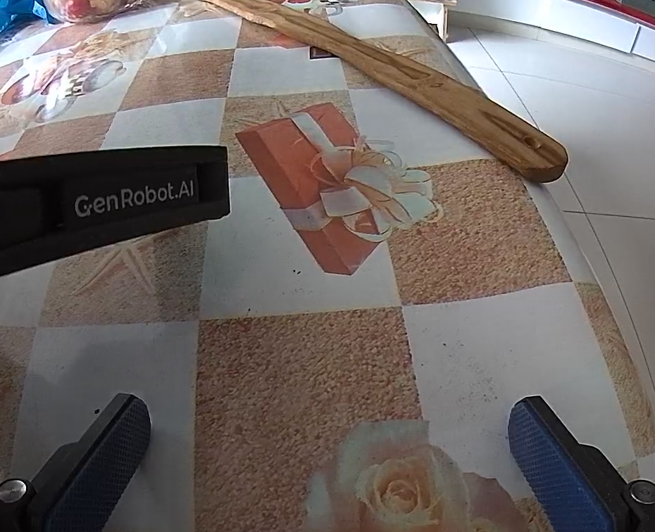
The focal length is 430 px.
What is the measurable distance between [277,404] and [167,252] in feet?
0.23

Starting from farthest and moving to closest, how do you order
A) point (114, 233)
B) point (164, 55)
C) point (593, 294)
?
point (164, 55) → point (593, 294) → point (114, 233)

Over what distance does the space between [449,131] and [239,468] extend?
0.540 feet

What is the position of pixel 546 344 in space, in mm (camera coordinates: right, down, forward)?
(69, 24, 123)

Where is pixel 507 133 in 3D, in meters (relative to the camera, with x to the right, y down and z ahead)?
(0.079, -0.059, 0.174)

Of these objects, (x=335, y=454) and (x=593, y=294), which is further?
(x=593, y=294)

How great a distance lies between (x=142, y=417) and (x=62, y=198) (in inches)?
2.52

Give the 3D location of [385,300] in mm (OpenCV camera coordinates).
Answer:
(18, 11, 137)

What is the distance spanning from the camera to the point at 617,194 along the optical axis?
101.0cm

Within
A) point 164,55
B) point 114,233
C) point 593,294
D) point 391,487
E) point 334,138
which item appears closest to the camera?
point 114,233

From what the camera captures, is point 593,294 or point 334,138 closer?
point 593,294

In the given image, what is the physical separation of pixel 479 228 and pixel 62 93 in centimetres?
25.7

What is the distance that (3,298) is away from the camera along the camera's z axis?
0.437ft

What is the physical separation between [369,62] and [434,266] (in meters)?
0.13

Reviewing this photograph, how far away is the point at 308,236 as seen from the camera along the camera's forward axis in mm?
153

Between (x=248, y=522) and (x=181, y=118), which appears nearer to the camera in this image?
(x=248, y=522)

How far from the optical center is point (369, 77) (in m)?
0.22

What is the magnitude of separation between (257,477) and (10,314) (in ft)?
0.36

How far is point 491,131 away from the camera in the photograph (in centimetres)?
17.4

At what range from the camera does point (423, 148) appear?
0.18 metres

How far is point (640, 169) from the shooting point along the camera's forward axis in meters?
1.10

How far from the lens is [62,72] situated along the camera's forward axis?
247mm

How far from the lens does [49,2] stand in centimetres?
28.1
